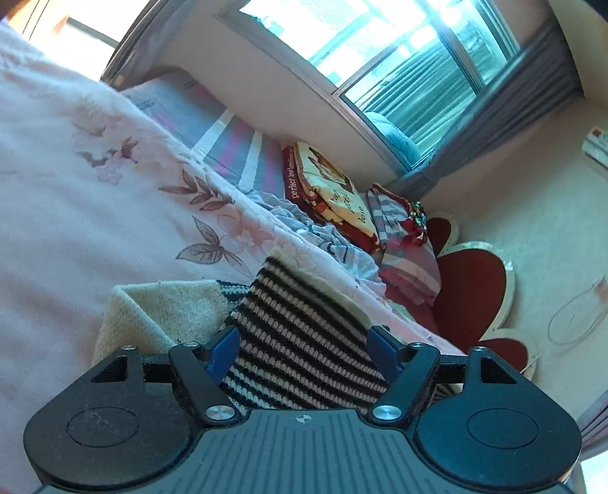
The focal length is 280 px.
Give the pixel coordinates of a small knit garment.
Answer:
(304,323)

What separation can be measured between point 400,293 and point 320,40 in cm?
159.1

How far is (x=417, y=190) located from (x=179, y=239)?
1.97 metres

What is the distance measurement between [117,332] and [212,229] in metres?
0.11

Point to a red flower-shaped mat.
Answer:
[471, 288]

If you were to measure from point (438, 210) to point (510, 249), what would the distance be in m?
0.69

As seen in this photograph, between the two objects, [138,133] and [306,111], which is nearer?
[138,133]

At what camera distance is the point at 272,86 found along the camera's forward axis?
1372mm

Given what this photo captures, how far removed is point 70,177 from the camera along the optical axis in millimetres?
122

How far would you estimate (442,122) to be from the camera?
2.50 m

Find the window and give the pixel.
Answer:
[399, 68]

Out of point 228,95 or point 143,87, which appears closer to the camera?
point 143,87

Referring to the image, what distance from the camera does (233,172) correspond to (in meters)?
0.95

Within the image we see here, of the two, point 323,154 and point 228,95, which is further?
point 323,154

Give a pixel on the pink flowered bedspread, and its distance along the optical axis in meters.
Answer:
(95, 189), 0.134 meters

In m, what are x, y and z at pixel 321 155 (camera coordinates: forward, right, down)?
(1.567, 0.101, -0.618)

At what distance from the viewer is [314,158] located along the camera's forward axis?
1.45m

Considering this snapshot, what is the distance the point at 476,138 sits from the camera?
157.6 cm

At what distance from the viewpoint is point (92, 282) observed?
107 millimetres

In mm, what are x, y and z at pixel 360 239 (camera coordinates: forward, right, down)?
(1307, 264, -108)

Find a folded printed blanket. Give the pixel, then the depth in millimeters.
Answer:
[330, 189], 1198 millimeters

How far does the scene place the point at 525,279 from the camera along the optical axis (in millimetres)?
1304
